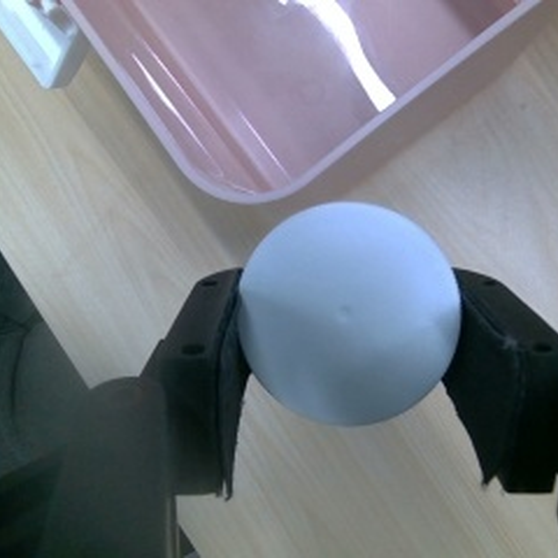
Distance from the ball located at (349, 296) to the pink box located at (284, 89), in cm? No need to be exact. 21 centimetres or so.
